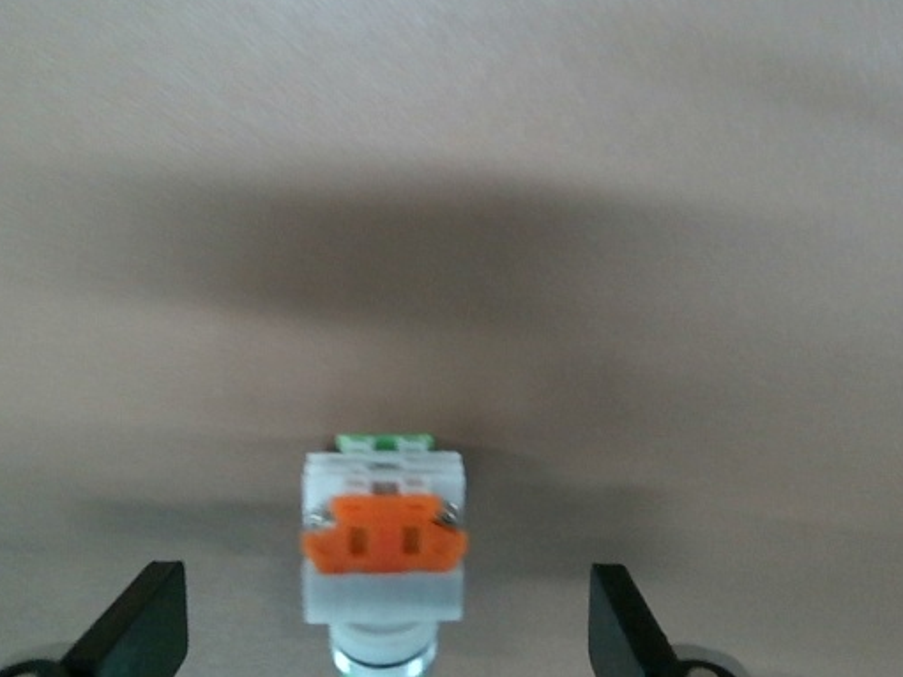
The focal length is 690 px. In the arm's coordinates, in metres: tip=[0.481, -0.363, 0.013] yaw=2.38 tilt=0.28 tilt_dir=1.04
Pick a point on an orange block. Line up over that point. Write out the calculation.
Orange block: pixel (386, 540)
Going straight down, the gripper lands at: (390, 579)
Error right in the picture ≈ -0.001 m
Error up in the picture ≈ 0.025 m
Picture right, in the arm's axes = (cos(yaw), sin(yaw)) = (cos(2.38), sin(2.38)) = (-0.724, 0.690)
Picture up, in the arm's axes = (-sin(yaw), cos(yaw)) = (-0.690, -0.724)
Move = error right × picture right + error up × picture up = -0.001 × (-0.724, 0.690) + 0.025 × (-0.690, -0.724) = (-0.017, -0.019) m
Goal = tip + move = (0.481, -0.363) + (-0.017, -0.019) = (0.464, -0.382) m
Length of the move = √((-0.017)² + (-0.019)²) = 0.025 m
Already lined up (within 0.02 m)? 0.025 ≥ 0.02, so no
